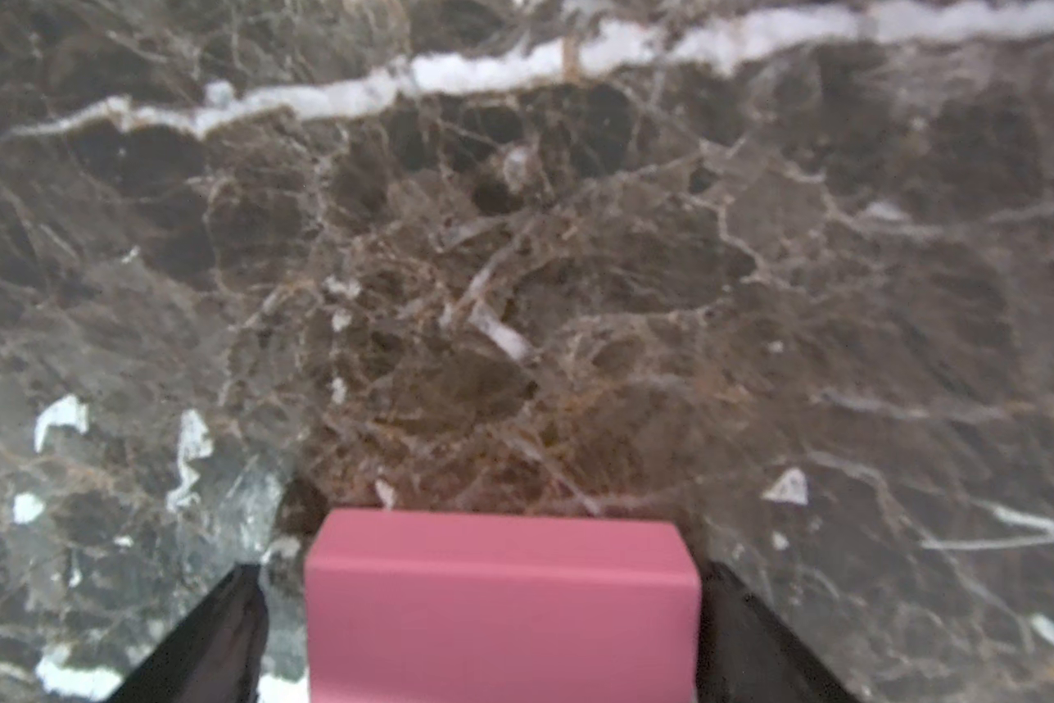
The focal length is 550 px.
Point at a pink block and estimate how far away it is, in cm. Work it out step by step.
Pixel: (493, 628)
Opposite edges: (307, 620), (696, 637)
Apparent size = √((696 - 307)² + (637 - 620)²) = 389 px
Actual size ≈ 5.9 cm
Distance from the camera = focal length · actual size / apparent size = 550 · 5.9 / 389 = 8.3 cm
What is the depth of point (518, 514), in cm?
9.7
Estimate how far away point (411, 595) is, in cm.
8.4
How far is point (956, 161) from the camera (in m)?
0.085
